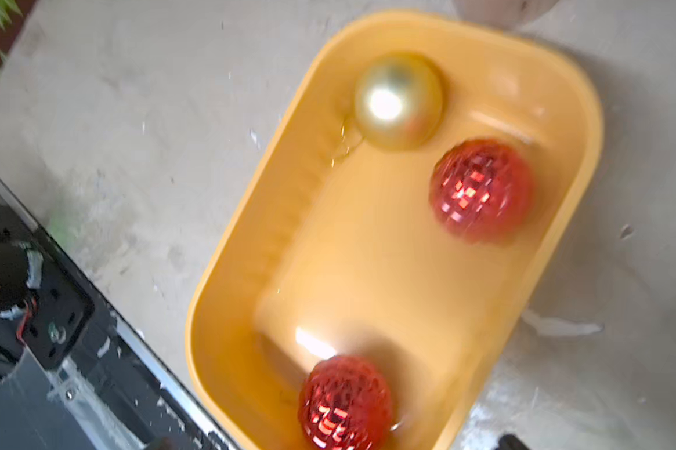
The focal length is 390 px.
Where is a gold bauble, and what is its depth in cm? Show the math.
Location: (399, 91)
Edges: (354, 101), (443, 101)
Span in the image = 443 - 354 = 89 px
Real span ≈ 5.4 cm
Depth = focal length × real span / span in the image = 390 × 5.4 / 89 = 23.7 cm
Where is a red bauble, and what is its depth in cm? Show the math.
Location: (344, 413)
Edges: (299, 409), (393, 409)
Span in the image = 393 - 299 = 94 px
Real span ≈ 5.3 cm
Depth = focal length × real span / span in the image = 390 × 5.3 / 94 = 22.0 cm
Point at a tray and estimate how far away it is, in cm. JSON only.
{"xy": [337, 270], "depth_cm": 27.6}
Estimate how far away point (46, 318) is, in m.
0.37
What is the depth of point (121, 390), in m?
0.34
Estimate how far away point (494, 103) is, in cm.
23.4
